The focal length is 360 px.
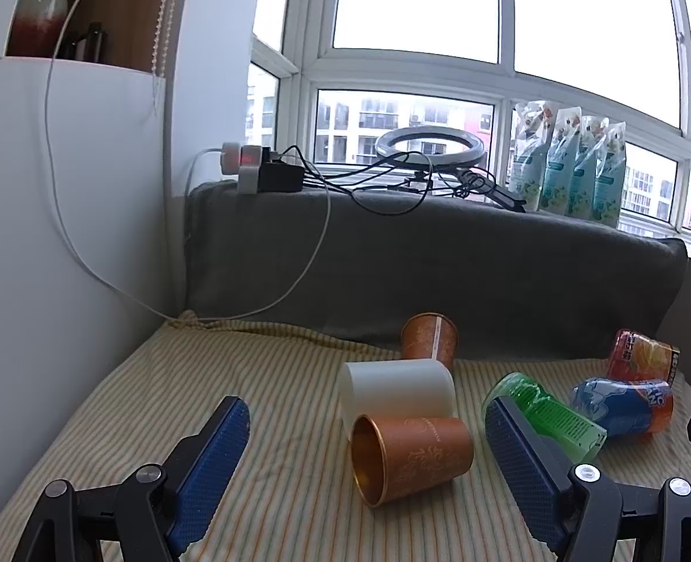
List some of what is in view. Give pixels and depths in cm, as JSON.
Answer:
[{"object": "white cup", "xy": [398, 387], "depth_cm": 29.5}, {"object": "green bottle", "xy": [546, 418], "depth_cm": 26.1}]

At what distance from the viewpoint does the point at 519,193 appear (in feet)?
2.05

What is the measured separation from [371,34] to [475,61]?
0.38 m

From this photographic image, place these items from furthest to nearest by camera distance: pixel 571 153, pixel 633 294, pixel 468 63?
1. pixel 468 63
2. pixel 571 153
3. pixel 633 294

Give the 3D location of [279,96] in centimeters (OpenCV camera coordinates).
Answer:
(-23.8, -64.1, 111.5)

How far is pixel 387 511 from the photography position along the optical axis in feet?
0.78

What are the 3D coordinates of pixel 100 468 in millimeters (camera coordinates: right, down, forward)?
(-231, 166, 238)

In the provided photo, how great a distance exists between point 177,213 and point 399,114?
3.077ft

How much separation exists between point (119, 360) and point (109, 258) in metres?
0.15

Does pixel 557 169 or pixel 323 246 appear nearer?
pixel 323 246

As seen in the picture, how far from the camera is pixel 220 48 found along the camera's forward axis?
0.58m

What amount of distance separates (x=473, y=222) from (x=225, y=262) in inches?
14.57

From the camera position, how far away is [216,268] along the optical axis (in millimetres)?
535

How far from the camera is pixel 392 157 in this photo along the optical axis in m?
0.73

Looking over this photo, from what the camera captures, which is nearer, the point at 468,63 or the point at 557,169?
the point at 557,169

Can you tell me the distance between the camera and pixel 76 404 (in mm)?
333

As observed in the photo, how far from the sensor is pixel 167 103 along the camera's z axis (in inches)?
18.99

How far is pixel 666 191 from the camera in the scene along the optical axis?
41.35 inches
